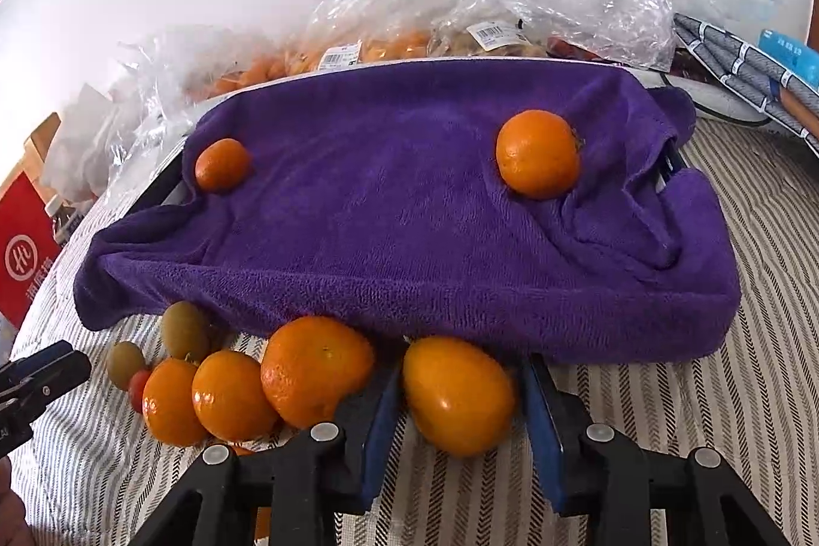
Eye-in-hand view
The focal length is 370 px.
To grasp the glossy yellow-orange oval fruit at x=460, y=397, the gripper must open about 3.1 cm.
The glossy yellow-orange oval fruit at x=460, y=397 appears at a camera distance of 9.6 cm.
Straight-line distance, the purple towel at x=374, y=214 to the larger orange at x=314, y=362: 9.6 cm.
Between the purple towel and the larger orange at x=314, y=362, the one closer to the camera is the larger orange.
